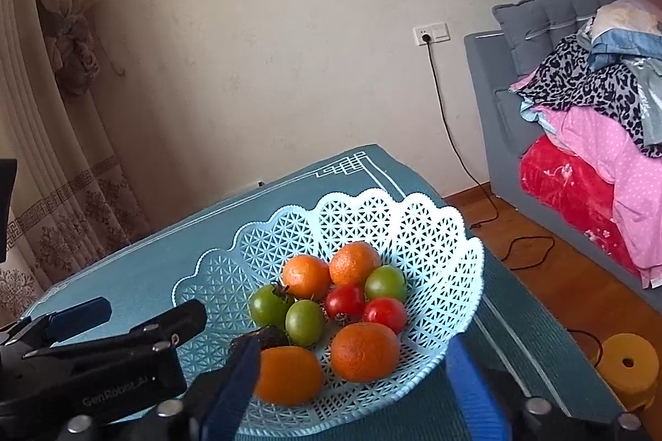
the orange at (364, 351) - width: 0.04 meters
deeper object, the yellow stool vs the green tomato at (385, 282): the yellow stool
